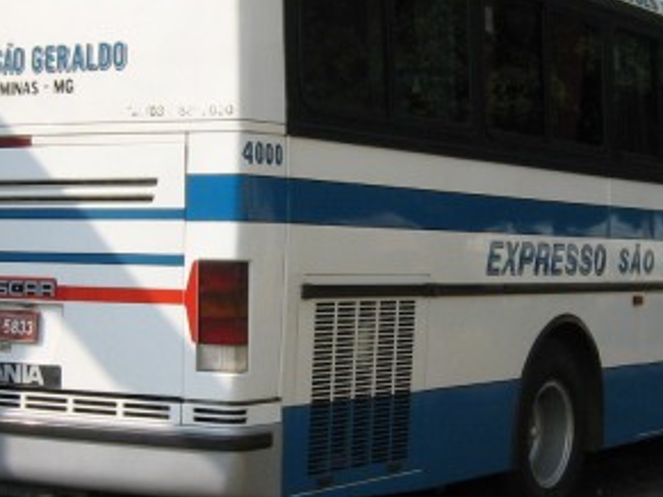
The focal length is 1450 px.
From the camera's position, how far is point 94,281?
6.48 m

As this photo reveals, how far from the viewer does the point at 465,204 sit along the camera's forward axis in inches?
292

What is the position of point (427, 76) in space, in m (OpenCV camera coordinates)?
(0.47, -0.85, 7.19)

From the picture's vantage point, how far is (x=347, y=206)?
663 centimetres

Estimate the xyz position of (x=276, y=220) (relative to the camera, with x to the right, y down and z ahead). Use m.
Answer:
(-0.23, -0.12, 6.24)

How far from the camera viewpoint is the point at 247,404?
6146mm

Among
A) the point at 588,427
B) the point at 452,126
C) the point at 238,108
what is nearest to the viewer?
the point at 238,108

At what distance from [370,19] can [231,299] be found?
1596 mm

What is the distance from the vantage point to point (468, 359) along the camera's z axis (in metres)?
7.49

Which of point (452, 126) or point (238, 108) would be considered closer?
point (238, 108)

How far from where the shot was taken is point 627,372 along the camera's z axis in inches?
359

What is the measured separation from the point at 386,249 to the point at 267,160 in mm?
959

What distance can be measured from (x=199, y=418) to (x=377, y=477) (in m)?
1.11

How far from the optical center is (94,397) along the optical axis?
6444 mm

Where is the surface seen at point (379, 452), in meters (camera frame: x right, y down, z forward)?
(0.23, 0.97, 6.90)

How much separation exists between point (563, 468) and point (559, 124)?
203 cm

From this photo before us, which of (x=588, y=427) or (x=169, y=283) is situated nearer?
(x=169, y=283)

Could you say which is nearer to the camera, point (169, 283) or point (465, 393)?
point (169, 283)

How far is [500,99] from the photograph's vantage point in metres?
7.74

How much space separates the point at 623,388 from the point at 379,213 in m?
2.94

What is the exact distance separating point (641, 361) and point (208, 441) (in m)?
4.08

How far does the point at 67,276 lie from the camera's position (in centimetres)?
656

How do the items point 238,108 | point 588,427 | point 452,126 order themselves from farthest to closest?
point 588,427 > point 452,126 > point 238,108
